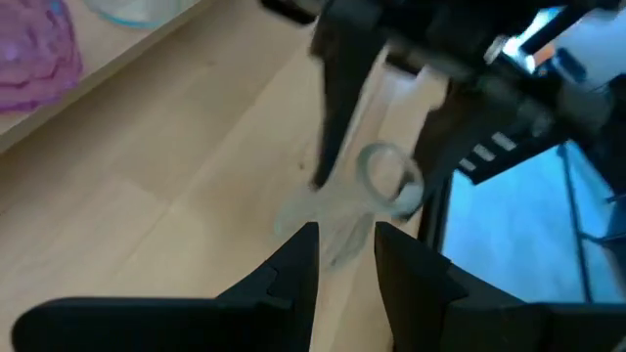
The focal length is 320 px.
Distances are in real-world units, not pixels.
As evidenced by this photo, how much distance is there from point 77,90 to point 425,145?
7.68 inches

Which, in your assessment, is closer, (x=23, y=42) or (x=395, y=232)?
(x=395, y=232)

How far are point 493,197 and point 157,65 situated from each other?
182.5 cm

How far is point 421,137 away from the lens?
17.8cm

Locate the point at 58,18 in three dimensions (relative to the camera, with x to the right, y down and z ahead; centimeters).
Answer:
(-12.6, -7.9, 15.3)

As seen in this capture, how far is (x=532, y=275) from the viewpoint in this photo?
1562mm

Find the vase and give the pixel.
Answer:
(377, 191)

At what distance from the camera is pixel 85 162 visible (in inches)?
7.78

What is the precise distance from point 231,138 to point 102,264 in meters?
0.122

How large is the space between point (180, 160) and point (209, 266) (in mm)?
78

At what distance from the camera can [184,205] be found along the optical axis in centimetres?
21.2

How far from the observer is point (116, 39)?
19.4 cm

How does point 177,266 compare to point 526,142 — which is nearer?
point 177,266

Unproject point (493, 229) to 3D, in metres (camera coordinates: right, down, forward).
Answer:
(0.894, 0.251, 1.584)

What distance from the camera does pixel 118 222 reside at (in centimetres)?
19.1

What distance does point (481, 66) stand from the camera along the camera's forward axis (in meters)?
0.150

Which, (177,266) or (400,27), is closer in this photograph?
(400,27)

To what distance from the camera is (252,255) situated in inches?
8.56
